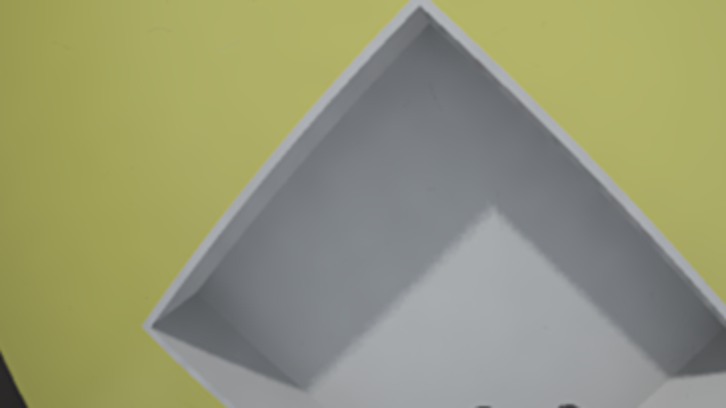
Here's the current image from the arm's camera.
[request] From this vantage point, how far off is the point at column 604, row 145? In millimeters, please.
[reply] Approx. 202 mm
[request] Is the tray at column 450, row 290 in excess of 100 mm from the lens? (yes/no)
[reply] Yes
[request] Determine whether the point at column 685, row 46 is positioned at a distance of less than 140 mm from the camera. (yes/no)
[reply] No
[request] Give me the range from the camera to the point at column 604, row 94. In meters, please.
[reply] Approx. 0.198 m
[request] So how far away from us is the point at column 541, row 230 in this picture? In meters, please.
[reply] Approx. 0.211 m
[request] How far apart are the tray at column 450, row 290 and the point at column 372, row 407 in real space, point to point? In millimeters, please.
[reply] Approx. 70 mm
